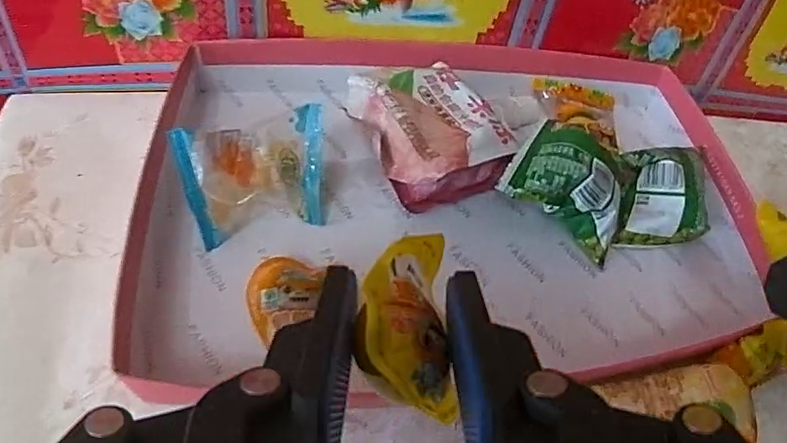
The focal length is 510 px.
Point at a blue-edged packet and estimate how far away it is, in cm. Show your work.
Location: (232, 171)
Edge pixels: (184, 191), (323, 164)
Size in the image = √((323 - 184)² + (191 - 164)²) = 142 px
True size ≈ 5.9 cm
Distance = focal length × true size / size in the image = 510 × 5.9 / 142 = 21.2 cm
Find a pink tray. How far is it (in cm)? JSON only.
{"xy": [166, 361], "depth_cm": 16.5}
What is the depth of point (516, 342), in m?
0.092
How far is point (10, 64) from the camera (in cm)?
23.4
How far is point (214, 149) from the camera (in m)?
0.194
